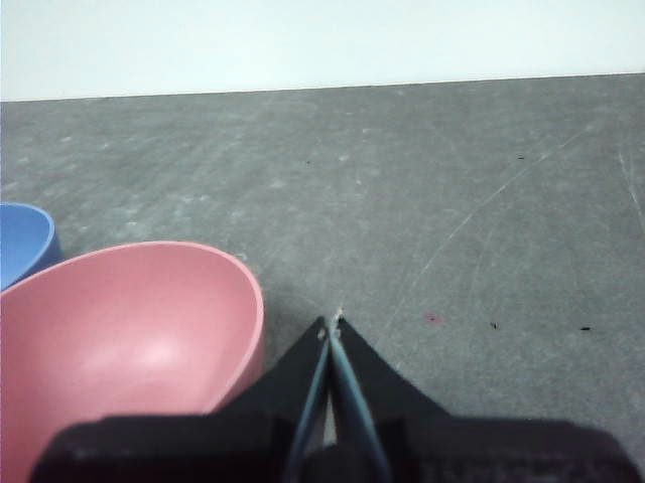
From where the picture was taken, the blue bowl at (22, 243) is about 0.329 m away.
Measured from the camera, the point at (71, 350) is 0.245 m away.
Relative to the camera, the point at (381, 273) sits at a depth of 0.336 m.
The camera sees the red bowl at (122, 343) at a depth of 0.257 m.
